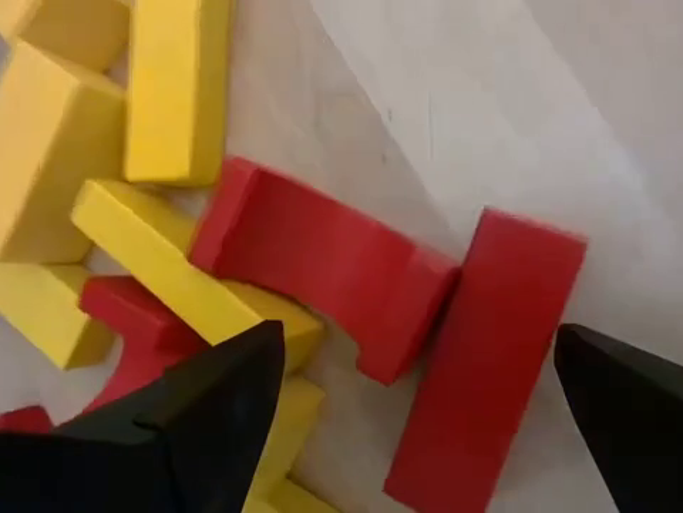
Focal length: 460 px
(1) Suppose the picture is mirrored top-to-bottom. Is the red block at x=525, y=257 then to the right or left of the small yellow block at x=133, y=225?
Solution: right
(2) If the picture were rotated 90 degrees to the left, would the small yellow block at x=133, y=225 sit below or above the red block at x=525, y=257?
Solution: below
